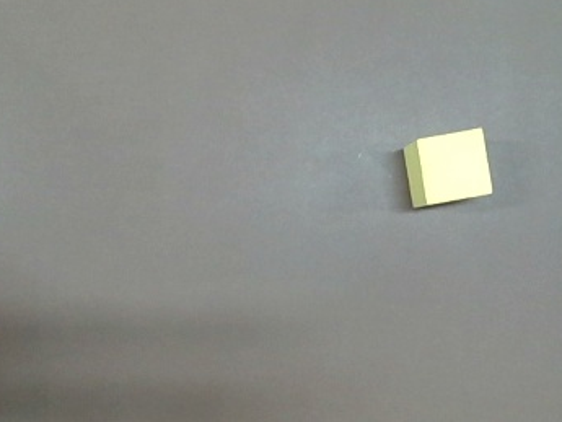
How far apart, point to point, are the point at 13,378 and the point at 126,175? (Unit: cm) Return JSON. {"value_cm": 24.2}
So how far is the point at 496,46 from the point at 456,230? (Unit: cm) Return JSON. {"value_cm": 18.0}
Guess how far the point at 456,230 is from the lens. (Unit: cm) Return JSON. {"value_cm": 62.4}
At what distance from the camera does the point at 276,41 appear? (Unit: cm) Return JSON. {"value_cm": 63.0}
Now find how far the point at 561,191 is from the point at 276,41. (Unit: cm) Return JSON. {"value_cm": 31.4}
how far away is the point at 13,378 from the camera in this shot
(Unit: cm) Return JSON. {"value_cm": 63.1}
